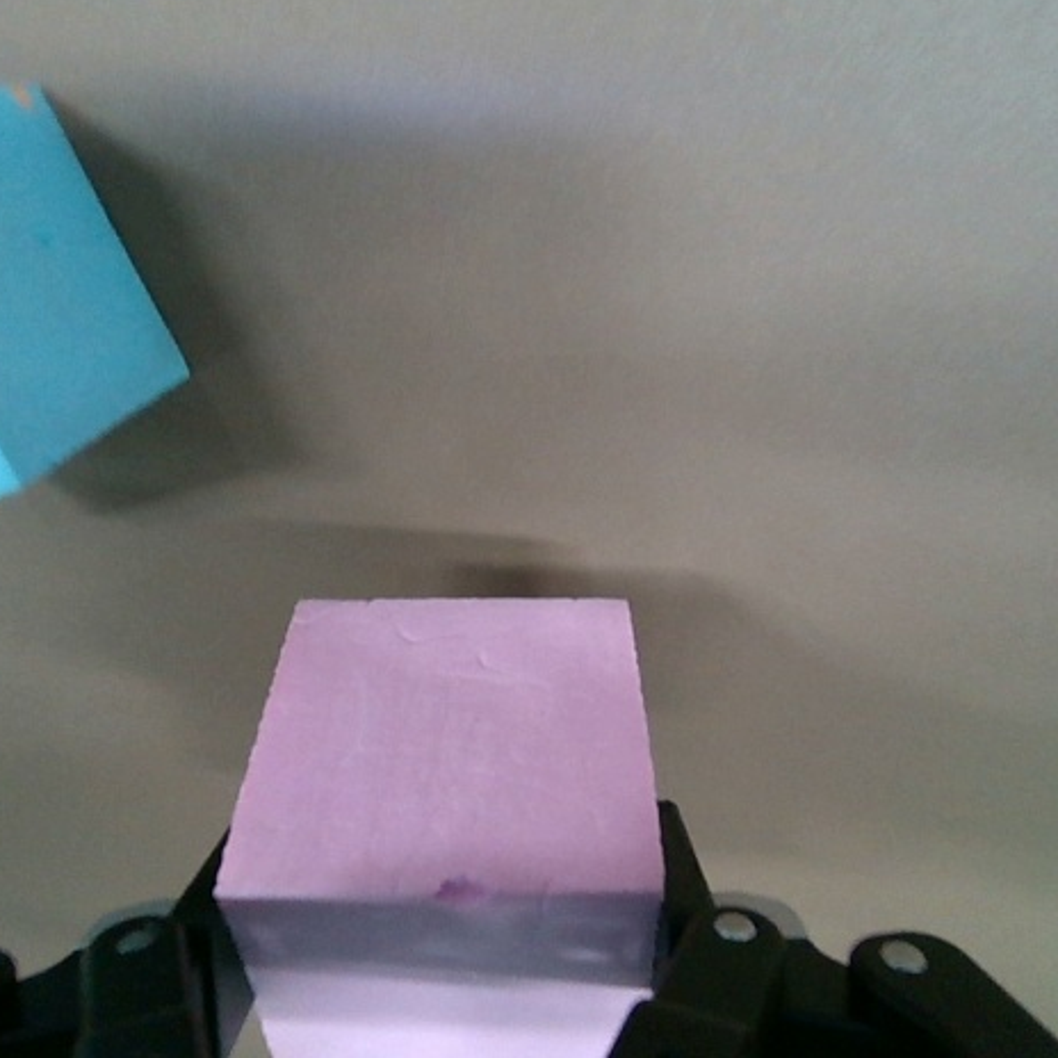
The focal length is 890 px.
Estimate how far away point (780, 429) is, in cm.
17.6
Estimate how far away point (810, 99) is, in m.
0.147
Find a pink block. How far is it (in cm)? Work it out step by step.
Location: (445, 831)
Opposite edges: (230, 829), (657, 826)
Size in pixels = √((657 − 230)² + (829 − 826)²) = 427 px
Physical size ≈ 6.1 cm
Depth = focal length × physical size ÷ size in pixels = 890 × 6.1 ÷ 427 = 12.7 cm
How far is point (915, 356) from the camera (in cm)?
16.5
